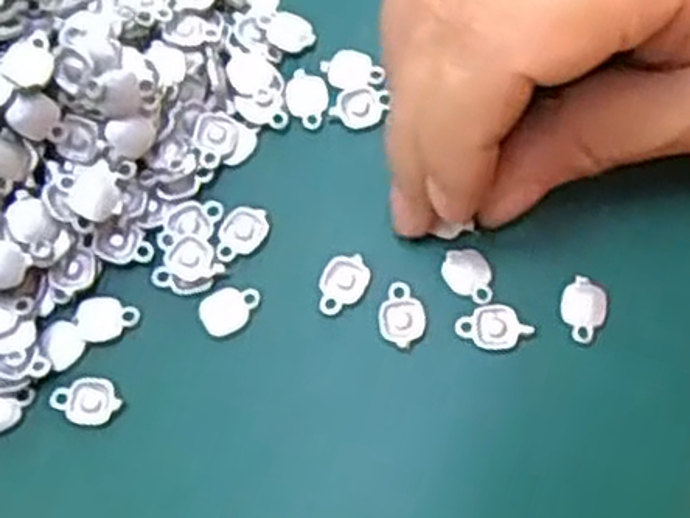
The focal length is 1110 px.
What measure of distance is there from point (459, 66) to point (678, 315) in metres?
0.08

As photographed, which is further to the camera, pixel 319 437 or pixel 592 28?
pixel 319 437

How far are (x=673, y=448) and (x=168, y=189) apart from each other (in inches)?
4.82

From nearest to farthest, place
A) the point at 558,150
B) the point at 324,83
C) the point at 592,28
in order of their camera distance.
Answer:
1. the point at 592,28
2. the point at 558,150
3. the point at 324,83

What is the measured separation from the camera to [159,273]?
0.802 ft

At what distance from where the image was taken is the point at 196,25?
0.832ft

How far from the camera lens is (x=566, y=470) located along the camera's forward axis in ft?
0.75

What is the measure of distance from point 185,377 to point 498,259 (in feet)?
0.23

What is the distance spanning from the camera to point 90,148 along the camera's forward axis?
240 mm

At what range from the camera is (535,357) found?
0.771ft

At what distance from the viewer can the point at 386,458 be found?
0.755ft

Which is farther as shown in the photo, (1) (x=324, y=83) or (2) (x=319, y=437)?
(1) (x=324, y=83)

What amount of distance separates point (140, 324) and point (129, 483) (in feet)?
0.11

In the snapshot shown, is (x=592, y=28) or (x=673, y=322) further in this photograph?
(x=673, y=322)

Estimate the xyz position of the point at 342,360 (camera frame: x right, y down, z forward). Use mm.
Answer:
(0, 21, 237)

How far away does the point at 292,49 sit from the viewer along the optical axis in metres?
0.26

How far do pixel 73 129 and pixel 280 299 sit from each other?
0.186ft

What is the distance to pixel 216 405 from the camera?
0.24m

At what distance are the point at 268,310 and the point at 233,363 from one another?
1.3 cm

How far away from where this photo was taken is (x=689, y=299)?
0.778ft

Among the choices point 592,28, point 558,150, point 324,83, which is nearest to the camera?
point 592,28

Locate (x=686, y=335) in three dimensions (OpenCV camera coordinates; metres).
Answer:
(0.074, 0.017, 0.235)

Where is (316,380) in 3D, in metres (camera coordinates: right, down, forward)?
(-0.006, 0.026, 0.236)
